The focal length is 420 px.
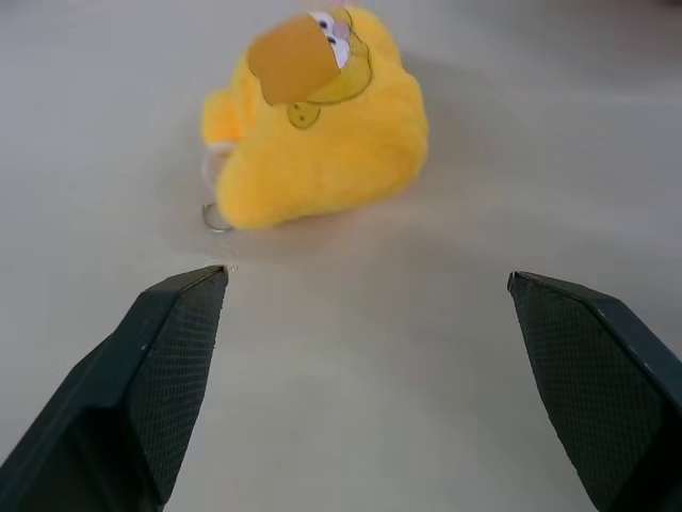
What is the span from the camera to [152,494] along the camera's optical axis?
65 mm

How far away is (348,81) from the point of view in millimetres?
161

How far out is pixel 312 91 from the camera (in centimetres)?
16.2

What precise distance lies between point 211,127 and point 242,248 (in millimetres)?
67

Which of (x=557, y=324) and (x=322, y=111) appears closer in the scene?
(x=557, y=324)

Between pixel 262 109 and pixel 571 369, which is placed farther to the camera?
pixel 262 109

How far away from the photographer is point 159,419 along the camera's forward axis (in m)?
0.07

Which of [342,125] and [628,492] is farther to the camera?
[342,125]

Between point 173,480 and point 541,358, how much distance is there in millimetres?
75

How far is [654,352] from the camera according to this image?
0.06 metres

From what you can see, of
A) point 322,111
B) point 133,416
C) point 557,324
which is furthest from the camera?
point 322,111

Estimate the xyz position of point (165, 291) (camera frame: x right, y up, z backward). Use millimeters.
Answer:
(-32, -6, -76)

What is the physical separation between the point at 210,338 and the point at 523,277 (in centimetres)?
7.4

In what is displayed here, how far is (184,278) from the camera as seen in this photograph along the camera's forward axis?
8.8 cm

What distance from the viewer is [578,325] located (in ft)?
0.24

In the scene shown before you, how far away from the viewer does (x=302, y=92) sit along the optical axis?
163mm

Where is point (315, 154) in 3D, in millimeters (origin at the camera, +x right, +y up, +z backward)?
(-10, 41, -165)

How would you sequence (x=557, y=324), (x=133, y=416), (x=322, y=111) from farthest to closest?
(x=322, y=111) > (x=557, y=324) > (x=133, y=416)

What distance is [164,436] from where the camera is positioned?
0.07 metres

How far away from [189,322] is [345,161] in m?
0.11

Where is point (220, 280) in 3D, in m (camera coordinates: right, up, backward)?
(-0.028, -0.005, -0.100)
